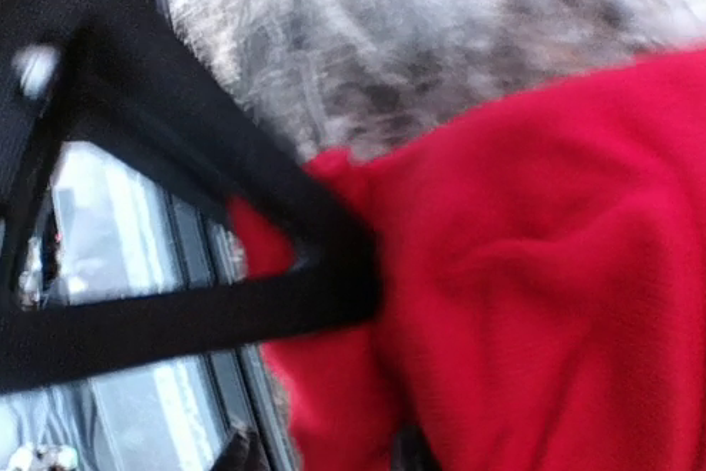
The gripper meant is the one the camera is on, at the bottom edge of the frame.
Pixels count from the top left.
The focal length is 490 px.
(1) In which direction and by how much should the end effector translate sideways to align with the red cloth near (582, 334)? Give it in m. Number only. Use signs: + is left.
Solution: -0.029
